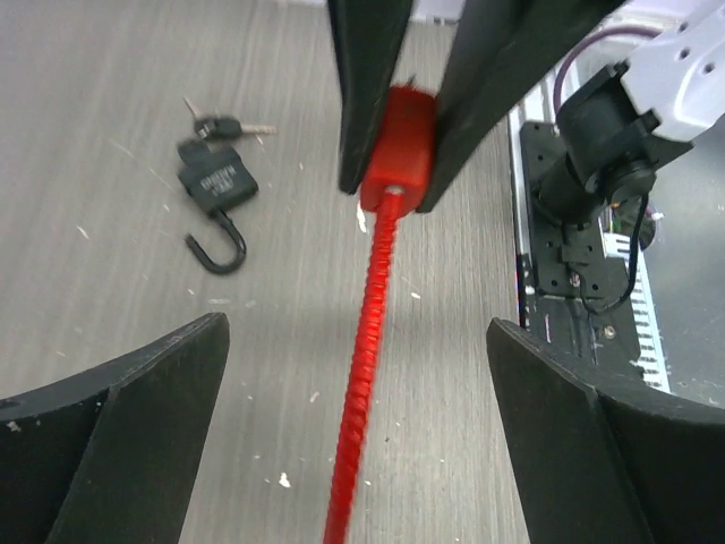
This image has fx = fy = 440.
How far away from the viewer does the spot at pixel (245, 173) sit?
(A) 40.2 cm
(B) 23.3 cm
A
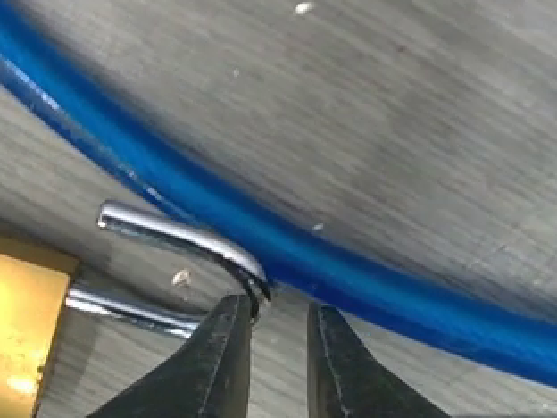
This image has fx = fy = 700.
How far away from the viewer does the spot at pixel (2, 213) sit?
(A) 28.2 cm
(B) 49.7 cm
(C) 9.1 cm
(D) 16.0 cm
D
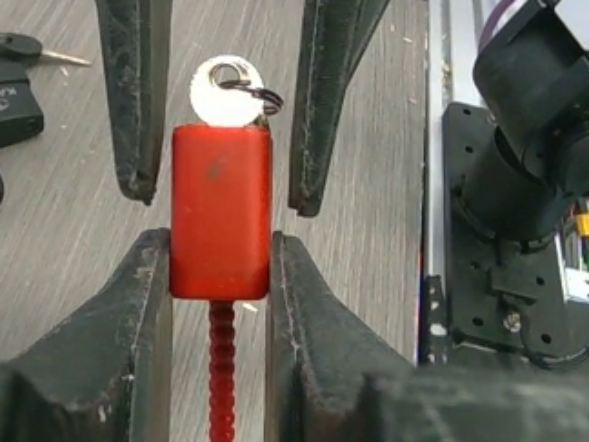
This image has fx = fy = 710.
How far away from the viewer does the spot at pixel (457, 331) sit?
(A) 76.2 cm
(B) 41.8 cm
B
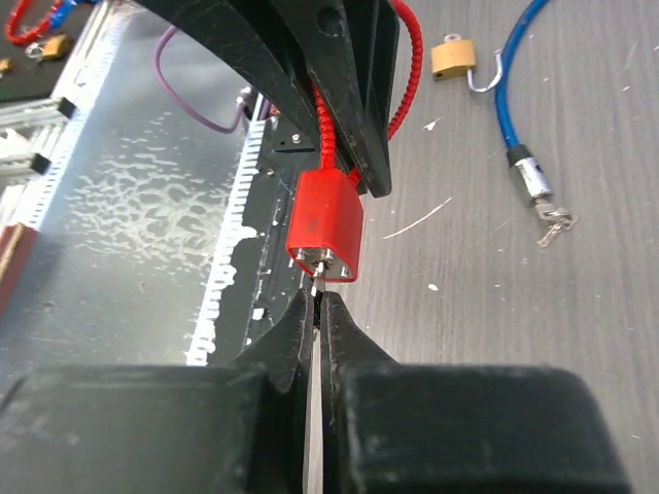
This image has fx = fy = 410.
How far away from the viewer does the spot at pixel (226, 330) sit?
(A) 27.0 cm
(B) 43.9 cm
B
